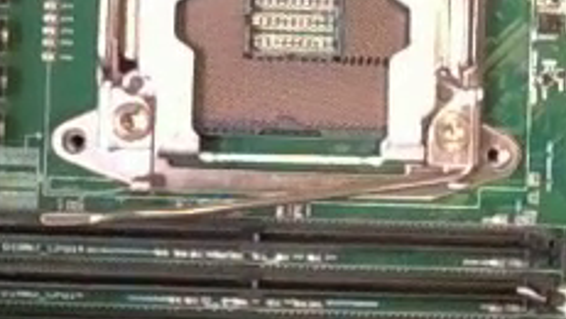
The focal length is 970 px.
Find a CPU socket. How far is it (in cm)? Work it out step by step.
Location: (290, 30)
Opposite edges: (101, 15), (481, 30)
Size in the image = sqrt((481 - 101)^2 + (30 - 15)^2) = 380 px
Physical size ≈ 8.3 cm
Distance = focal length * physical size / size in the image = 970 * 8.3 / 380 = 21.2 cm
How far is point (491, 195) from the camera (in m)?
0.216
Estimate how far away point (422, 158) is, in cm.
21.2
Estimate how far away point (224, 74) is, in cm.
21.3
